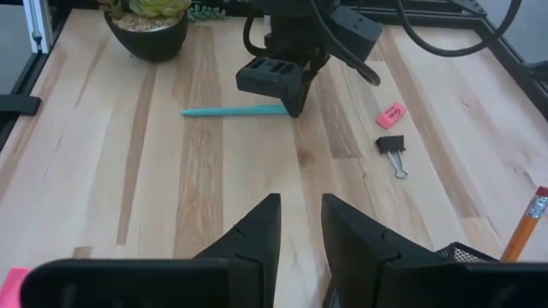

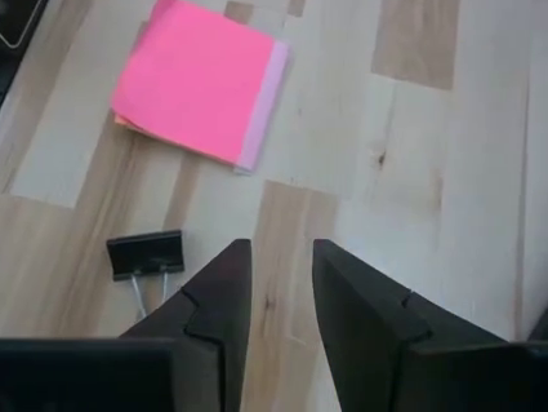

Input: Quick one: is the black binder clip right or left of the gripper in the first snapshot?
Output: Right.
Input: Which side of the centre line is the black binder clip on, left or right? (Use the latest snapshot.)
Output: Left.
